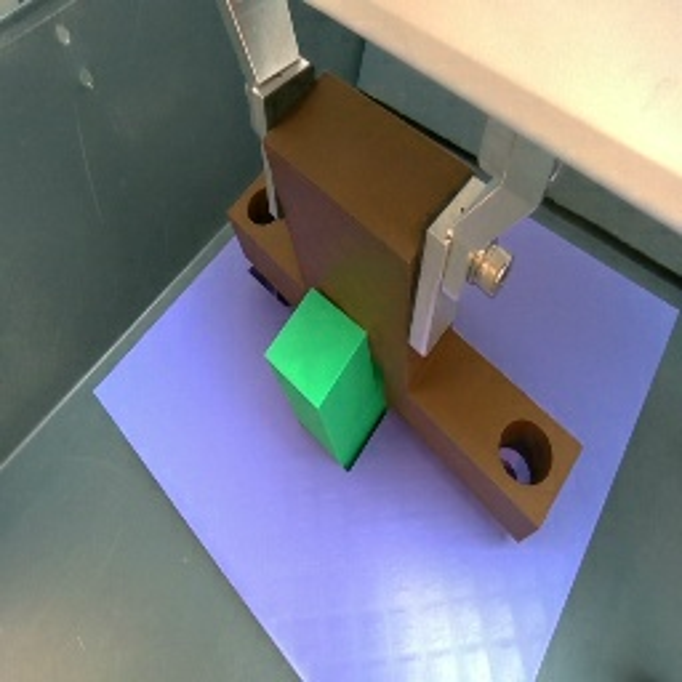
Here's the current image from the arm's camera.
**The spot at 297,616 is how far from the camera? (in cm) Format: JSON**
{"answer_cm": 17.7}

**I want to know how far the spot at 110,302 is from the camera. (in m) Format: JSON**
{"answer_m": 0.295}

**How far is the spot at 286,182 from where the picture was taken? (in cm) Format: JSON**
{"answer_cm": 13.8}

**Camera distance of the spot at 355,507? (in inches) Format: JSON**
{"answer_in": 7.7}

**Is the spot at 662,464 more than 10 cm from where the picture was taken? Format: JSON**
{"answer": true}

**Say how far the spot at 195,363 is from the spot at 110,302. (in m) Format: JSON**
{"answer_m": 0.108}

